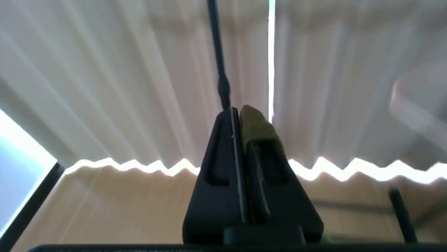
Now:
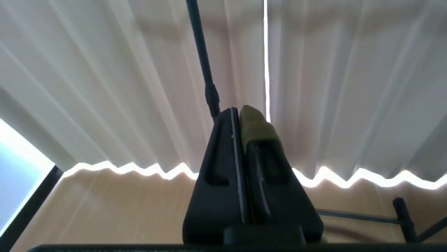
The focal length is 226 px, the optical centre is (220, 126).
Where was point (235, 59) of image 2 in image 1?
[241, 56]
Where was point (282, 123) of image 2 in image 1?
[284, 119]
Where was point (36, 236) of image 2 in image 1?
[37, 236]
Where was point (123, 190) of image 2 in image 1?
[126, 186]
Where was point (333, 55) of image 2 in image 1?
[333, 52]
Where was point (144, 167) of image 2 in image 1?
[146, 164]
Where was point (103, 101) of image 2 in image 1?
[109, 97]
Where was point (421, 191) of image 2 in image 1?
[414, 180]
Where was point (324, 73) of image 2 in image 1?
[325, 69]
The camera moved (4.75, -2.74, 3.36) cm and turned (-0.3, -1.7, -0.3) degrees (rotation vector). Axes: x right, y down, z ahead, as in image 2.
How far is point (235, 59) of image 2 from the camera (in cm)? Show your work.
In image 1: (241, 56)
Lens distortion: small
Without the rotation = (241, 56) rotated by (0.3, 1.7, 0.3) degrees = (248, 55)
Parallax in x = 248 - 235 = 13 px
Pixels from centre = 248 - 220 = 28 px
Depth = (focal length * move right - pixels from centre * move ahead) / parallax = (226 * 4.75 - 28 * 3.36) / 13 = (1073.5 - 94.08) / 13 = 979.42 / 13 = 75.3 cm
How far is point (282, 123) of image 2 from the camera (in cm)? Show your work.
In image 1: (284, 119)
Lens distortion: small
Without the rotation = (284, 119) rotated by (0.3, 1.7, 0.3) degrees = (291, 118)
Parallax in x = 291 - 282 = 9 px, too small to triangulate
Depth ≈ 94.7 cm
